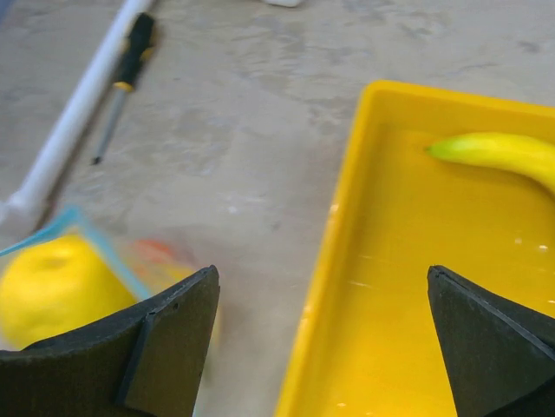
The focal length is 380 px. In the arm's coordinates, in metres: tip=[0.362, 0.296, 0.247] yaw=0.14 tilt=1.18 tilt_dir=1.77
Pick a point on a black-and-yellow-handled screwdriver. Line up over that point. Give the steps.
Black-and-yellow-handled screwdriver: pixel (140, 39)
Spot straight below the gripper: (358, 326)
Error right in the picture ≈ -0.252 m
Error up in the picture ≈ 0.332 m
Picture right, in the arm's axes = (cos(yaw), sin(yaw)) = (cos(0.14), sin(0.14)) = (0.990, 0.140)
Picture up, in the arm's axes = (-sin(yaw), cos(yaw)) = (-0.140, 0.990)
Move = error right × picture right + error up × picture up = -0.252 × (0.990, 0.140) + 0.332 × (-0.140, 0.990) = (-0.296, 0.293) m
New position = tip + move = (0.362, 0.296) + (-0.296, 0.293) = (0.066, 0.589) m
Distance to move = √((-0.296)² + 0.293²) = 0.416 m
Lined up already (within 0.02 m)? 0.416 ≥ 0.02, so no
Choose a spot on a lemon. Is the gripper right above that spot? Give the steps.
Lemon: pixel (59, 290)
Spot straight below the gripper: (358, 326)
Error right in the picture ≈ -0.155 m
Error up in the picture ≈ 0.006 m
Picture right, in the arm's axes = (cos(yaw), sin(yaw)) = (cos(0.14), sin(0.14)) = (0.990, 0.140)
Picture up, in the arm's axes = (-sin(yaw), cos(yaw)) = (-0.140, 0.990)
Move = error right × picture right + error up × picture up = -0.155 × (0.990, 0.140) + 0.006 × (-0.140, 0.990) = (-0.154, -0.016) m
New position = tip + move = (0.362, 0.296) + (-0.154, -0.016) = (0.208, 0.280) m
Distance to move = √((-0.154)² + (-0.016)²) = 0.155 m
Lined up (within 0.02 m)? 0.155 ≥ 0.02, so no
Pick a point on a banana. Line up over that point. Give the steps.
Banana: pixel (519, 154)
Spot straight below the gripper: (358, 326)
Error right in the picture ≈ 0.144 m
Error up in the picture ≈ 0.132 m
Picture right, in the arm's axes = (cos(yaw), sin(yaw)) = (cos(0.14), sin(0.14)) = (0.990, 0.140)
Picture up, in the arm's axes = (-sin(yaw), cos(yaw)) = (-0.140, 0.990)
Move = error right × picture right + error up × picture up = 0.144 × (0.990, 0.140) + 0.132 × (-0.140, 0.990) = (0.124, 0.151) m
New position = tip + move = (0.362, 0.296) + (0.124, 0.151) = (0.486, 0.447) m
Distance to move = √(0.124² + 0.151²) = 0.195 m
Lined up already (within 0.02 m)? 0.195 ≥ 0.02, so no
